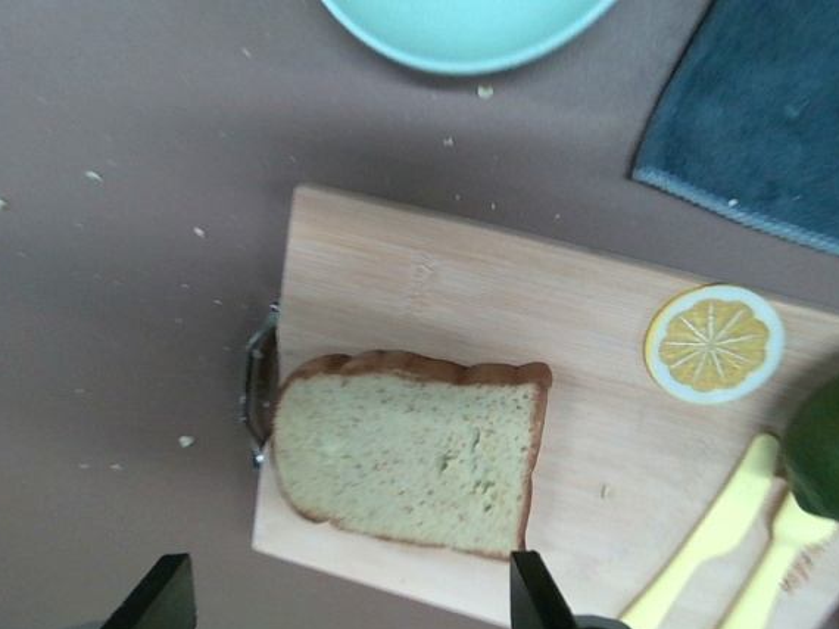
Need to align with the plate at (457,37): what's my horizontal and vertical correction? Right 3.7 cm; up 17.3 cm.
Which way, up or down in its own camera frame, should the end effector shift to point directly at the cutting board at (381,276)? Up.
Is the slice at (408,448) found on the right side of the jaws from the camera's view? Yes.
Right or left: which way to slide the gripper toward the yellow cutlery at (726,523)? Right.
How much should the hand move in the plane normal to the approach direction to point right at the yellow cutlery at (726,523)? Right 18.7 cm; down 4.3 cm.
